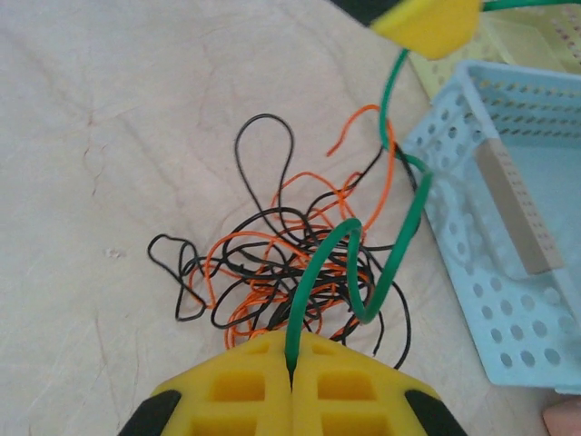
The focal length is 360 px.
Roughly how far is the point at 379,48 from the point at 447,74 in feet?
0.26

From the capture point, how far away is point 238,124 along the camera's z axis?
0.849ft

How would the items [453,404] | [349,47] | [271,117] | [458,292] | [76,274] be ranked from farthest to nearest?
[349,47] → [271,117] → [458,292] → [453,404] → [76,274]

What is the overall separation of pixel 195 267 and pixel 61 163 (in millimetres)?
99

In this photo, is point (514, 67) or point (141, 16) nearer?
point (514, 67)

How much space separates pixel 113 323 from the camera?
17.8cm

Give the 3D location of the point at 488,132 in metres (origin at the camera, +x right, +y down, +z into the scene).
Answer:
(0.119, -0.051, 0.207)

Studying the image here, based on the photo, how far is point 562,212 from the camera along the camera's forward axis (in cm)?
33.2

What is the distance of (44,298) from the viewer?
6.83 inches

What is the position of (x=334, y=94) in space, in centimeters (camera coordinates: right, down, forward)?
(4.2, -10.8, 30.7)

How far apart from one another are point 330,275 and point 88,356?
12.6 cm

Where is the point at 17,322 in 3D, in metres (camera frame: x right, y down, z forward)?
(-0.126, 0.048, 0.166)

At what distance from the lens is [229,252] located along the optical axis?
0.687 ft

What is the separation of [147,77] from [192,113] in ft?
0.14

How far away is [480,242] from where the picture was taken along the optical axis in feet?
0.74

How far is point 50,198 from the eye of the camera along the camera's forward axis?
195mm

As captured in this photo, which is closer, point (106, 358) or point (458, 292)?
point (106, 358)

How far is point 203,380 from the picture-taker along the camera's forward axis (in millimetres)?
67

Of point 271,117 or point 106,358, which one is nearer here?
point 106,358

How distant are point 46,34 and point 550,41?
1.921 ft

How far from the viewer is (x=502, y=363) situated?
219 mm

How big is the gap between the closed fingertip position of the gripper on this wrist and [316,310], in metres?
0.11

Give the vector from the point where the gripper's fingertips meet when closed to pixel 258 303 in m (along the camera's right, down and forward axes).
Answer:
(-0.017, 0.013, 0.108)

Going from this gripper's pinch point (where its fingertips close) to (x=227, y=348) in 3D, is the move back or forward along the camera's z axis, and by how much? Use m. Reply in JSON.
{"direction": "forward", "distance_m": 0.096}

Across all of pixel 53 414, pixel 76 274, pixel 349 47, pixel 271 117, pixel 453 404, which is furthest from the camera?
pixel 349 47

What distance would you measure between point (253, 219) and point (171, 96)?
109 millimetres

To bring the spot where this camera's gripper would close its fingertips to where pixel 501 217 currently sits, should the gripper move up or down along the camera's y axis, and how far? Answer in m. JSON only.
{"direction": "up", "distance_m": 0.036}
